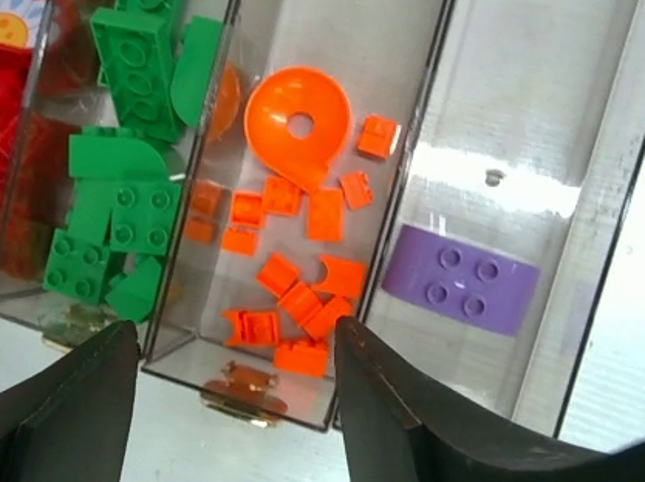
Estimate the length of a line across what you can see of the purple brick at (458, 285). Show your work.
Real span ≈ 3.1 cm
Edge pixels: (448, 315), (472, 245)
Span in the image = √((472 − 448)² + (315 − 245)²) = 74 px
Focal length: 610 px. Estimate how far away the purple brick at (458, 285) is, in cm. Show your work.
Distance = focal length × real span / span in the image = 610 × 3.1 / 74 = 25.6 cm
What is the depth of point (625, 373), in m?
0.265
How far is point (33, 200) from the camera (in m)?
0.289
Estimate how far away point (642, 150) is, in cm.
20.8
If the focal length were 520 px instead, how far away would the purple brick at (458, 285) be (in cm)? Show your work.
Distance = focal length × real span / span in the image = 520 × 3.1 / 74 = 21.8 cm
